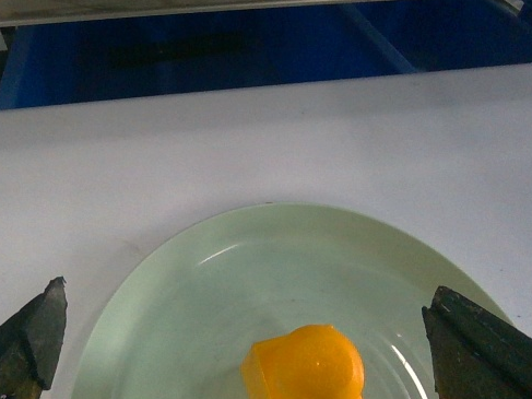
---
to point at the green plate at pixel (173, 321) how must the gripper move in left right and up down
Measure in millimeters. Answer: left: 22mm; down: 70mm
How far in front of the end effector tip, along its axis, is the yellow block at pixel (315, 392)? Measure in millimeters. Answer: 9mm
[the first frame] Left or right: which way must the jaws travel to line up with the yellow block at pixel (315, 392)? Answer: right
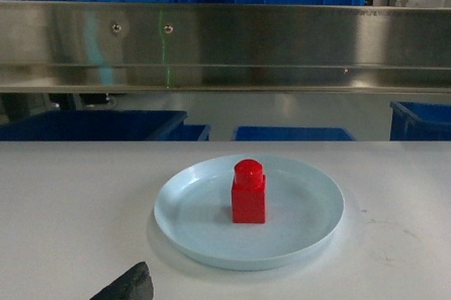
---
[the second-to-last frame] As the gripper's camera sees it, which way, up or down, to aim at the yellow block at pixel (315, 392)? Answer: down
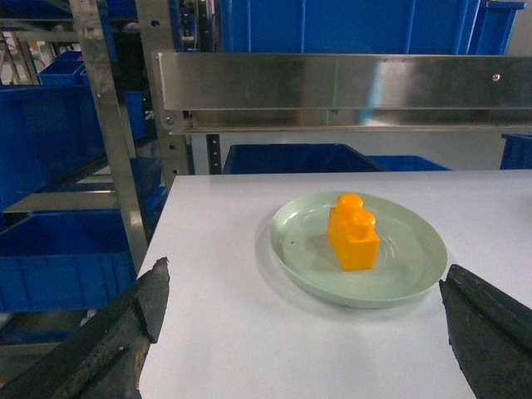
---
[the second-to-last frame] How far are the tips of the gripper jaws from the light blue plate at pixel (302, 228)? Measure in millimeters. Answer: 286mm
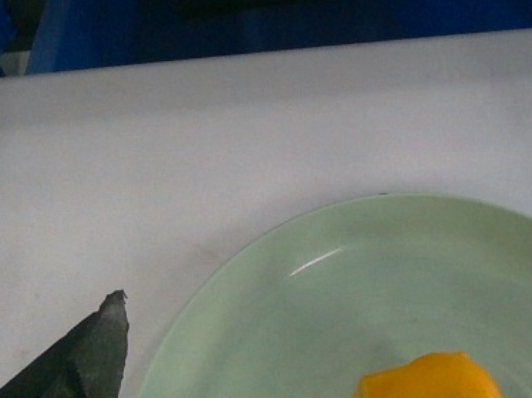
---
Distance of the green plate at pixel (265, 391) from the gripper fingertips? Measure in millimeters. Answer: 95mm
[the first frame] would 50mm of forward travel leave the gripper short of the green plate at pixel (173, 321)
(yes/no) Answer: yes
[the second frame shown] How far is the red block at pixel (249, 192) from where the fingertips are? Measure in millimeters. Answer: 273mm
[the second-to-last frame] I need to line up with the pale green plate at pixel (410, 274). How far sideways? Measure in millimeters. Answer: right: 127mm
